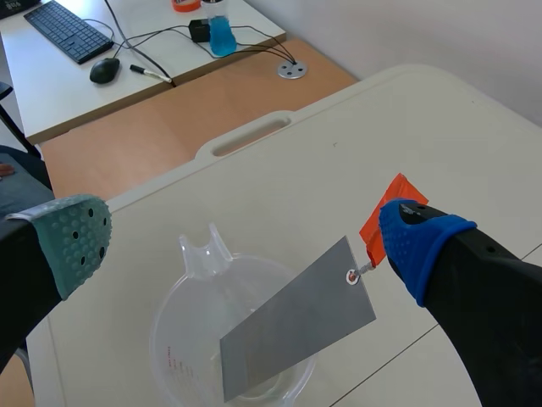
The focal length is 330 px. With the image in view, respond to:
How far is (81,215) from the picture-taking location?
9.4cm

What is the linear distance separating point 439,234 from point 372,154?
0.29 meters

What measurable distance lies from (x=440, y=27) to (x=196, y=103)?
0.52 metres

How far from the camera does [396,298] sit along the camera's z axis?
273 mm

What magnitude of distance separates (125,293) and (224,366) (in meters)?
0.11

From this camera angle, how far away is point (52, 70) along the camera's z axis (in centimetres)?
88.3

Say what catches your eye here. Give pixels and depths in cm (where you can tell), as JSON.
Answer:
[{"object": "clear beaker", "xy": [182, 318]}, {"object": "orange handle", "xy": [374, 222]}, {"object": "metal plate", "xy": [296, 326], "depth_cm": 18.1}]

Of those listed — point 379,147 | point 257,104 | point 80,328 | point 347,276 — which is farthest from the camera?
point 257,104

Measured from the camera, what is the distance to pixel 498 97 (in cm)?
50.6

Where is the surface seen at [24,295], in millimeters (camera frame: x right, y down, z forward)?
(-61, 23, 79)

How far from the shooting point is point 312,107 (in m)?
0.42

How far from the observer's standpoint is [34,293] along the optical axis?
0.267 ft

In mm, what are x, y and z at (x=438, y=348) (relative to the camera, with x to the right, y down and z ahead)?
(123, 111, 249)

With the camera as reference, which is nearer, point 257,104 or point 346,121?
point 346,121

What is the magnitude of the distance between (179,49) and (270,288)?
865 mm

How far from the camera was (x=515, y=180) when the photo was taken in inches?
12.98

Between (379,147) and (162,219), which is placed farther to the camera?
(379,147)

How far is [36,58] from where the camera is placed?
3.031 ft
